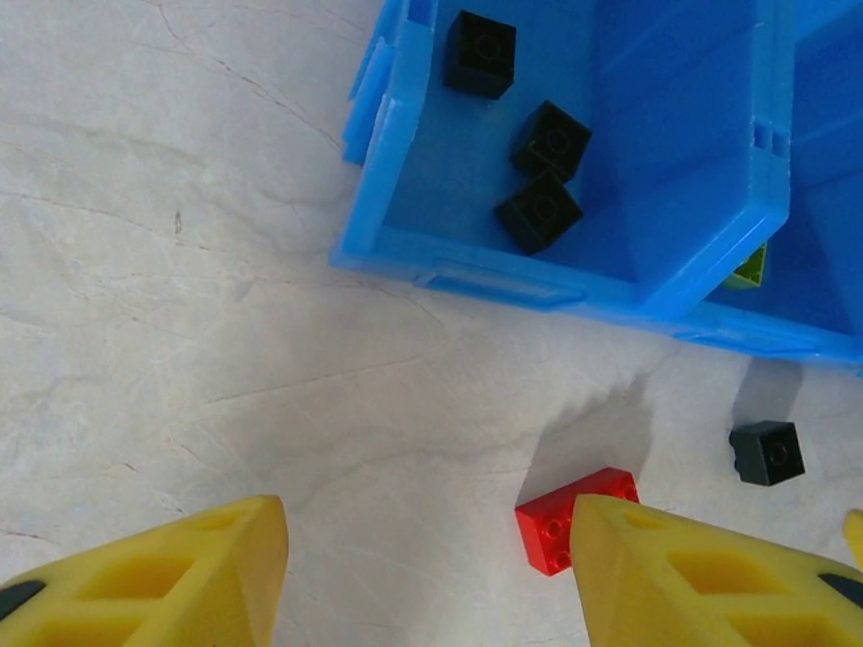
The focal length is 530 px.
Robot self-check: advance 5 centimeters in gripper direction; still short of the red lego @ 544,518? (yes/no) yes
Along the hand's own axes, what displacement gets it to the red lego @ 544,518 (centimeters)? right by 5.9 centimeters, down by 12.8 centimeters, forward by 12.5 centimeters
